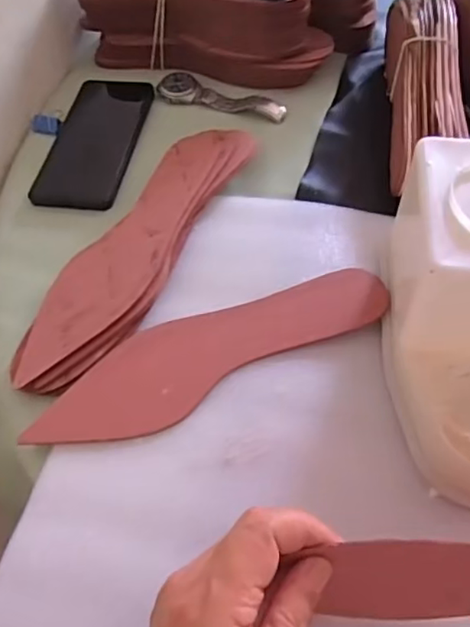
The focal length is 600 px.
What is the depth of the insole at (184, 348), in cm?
41.6
